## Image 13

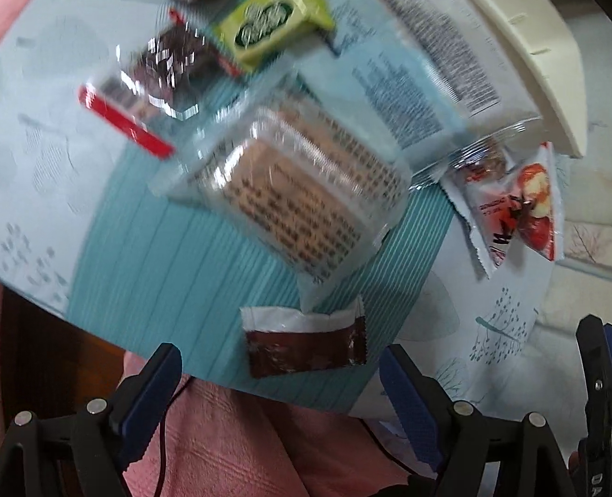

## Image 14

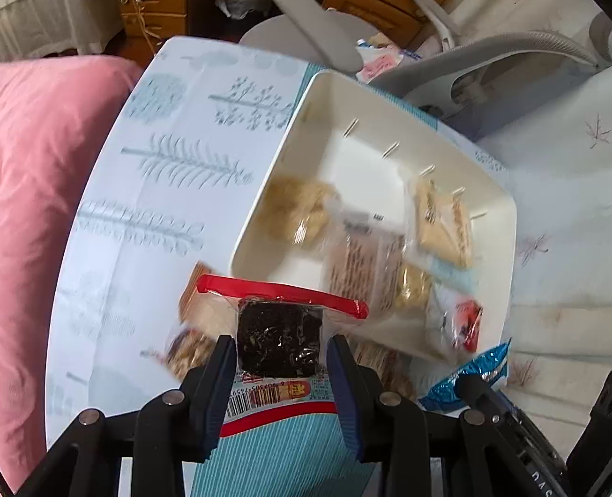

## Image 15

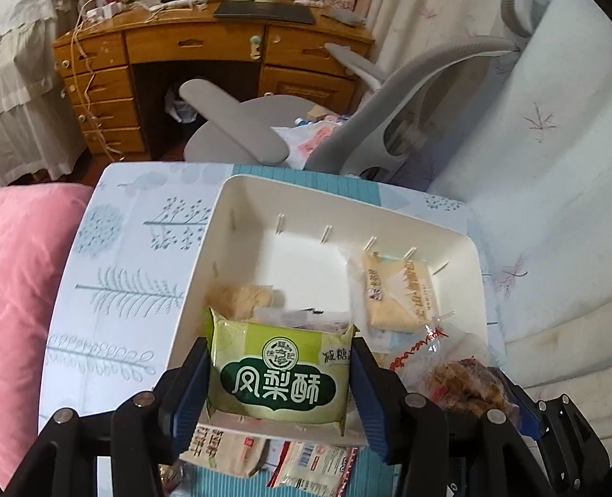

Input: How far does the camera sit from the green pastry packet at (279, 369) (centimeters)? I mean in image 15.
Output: 9.7
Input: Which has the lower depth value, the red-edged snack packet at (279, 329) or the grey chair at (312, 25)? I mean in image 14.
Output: red-edged snack packet
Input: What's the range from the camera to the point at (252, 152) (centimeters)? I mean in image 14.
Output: 31.1
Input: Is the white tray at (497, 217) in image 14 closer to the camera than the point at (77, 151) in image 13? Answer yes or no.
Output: no
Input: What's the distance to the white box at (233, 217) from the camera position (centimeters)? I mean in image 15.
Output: 32.8
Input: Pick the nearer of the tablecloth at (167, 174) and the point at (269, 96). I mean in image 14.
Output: tablecloth at (167, 174)
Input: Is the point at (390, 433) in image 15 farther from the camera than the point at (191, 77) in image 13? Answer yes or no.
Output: no
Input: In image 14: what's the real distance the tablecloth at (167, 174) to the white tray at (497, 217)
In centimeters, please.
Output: 42.3
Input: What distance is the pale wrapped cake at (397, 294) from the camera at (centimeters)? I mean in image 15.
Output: 29.6
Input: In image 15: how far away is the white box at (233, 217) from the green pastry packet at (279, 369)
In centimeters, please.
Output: 25.6
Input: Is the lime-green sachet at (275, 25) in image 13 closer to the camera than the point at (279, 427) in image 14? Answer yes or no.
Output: yes
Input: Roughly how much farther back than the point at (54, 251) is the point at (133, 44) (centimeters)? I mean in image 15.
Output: 25.1
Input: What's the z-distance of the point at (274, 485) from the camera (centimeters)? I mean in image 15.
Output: 21.5
